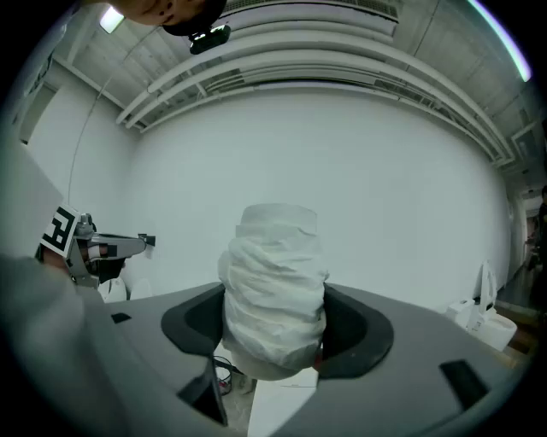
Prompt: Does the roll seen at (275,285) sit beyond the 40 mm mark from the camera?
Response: yes

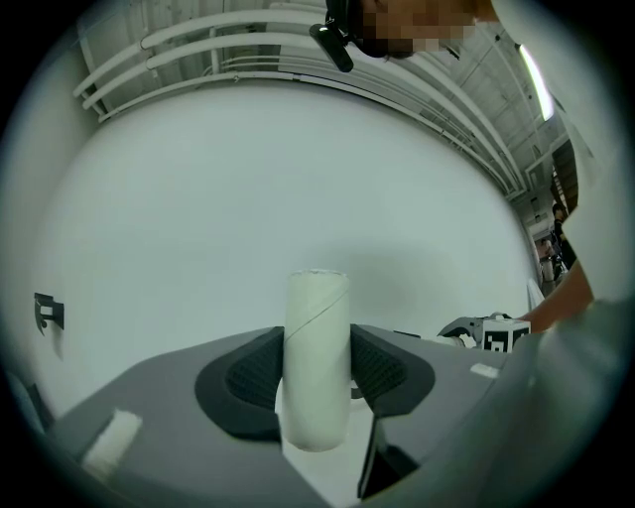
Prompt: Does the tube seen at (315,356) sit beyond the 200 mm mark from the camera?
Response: no

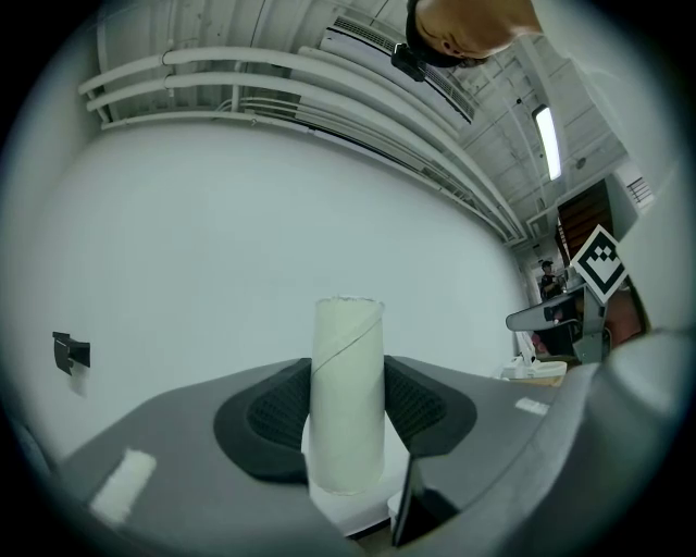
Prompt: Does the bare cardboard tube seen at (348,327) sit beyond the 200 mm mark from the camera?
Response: no

